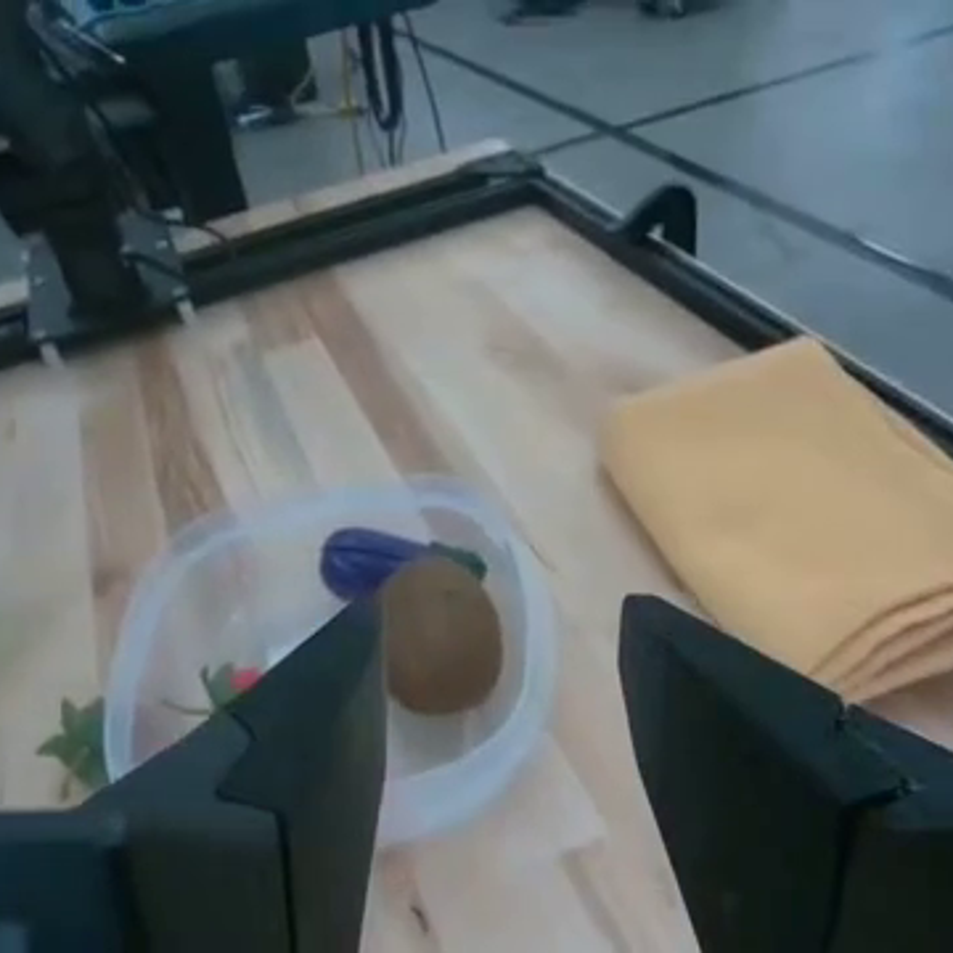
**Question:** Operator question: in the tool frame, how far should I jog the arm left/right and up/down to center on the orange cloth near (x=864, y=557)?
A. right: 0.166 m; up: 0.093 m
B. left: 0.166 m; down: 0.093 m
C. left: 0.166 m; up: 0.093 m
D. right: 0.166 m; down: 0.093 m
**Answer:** D

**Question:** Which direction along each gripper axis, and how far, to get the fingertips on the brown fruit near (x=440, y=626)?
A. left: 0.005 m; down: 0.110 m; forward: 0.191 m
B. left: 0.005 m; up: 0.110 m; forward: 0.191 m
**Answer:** A

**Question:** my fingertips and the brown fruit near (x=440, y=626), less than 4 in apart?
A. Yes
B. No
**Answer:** B

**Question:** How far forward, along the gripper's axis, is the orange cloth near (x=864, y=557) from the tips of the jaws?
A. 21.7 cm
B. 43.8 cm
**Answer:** A

